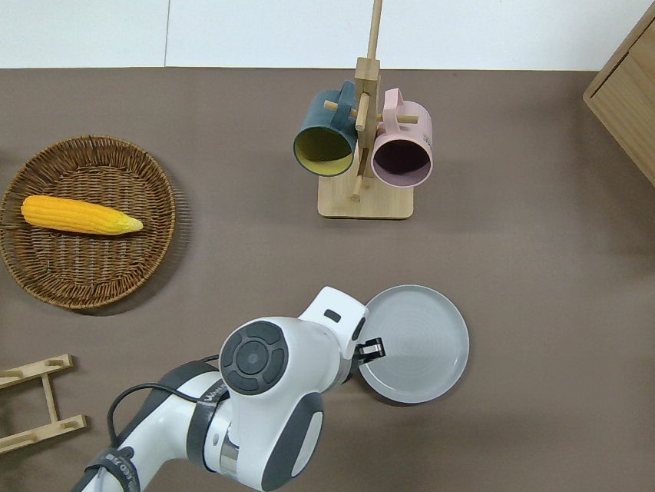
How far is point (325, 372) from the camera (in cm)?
58.8
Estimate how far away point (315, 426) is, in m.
0.555
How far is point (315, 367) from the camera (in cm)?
54.4
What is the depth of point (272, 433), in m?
0.516
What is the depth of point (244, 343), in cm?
50.6
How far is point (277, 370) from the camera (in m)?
0.493
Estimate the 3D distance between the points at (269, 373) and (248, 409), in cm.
4.3
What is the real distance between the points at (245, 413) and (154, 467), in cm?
11.6
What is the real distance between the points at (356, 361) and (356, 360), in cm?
0.2
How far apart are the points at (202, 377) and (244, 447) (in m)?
0.097
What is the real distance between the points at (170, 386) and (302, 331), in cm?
15.4
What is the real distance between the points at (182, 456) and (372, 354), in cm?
28.6
